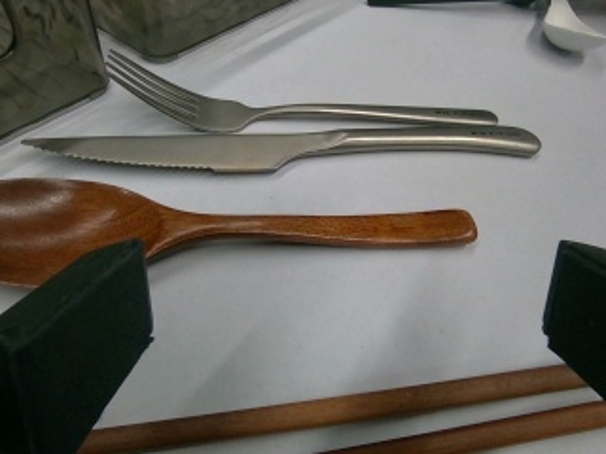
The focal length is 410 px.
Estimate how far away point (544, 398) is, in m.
0.129
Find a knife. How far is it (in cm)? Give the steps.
Location: (226, 154)
Edges: (75, 156), (539, 143)
Size in the image = √((539 - 75)² + (156 - 143)²) = 464 px
Actual size ≈ 21.1 cm
Depth = focal length · actual size / size in the image = 410 · 21.1 / 464 = 18.6 cm
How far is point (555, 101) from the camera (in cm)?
24.5
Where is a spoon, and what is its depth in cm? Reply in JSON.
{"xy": [8, 229], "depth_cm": 12.1}
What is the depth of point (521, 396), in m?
0.127
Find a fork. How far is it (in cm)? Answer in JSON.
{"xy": [209, 114], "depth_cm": 18.6}
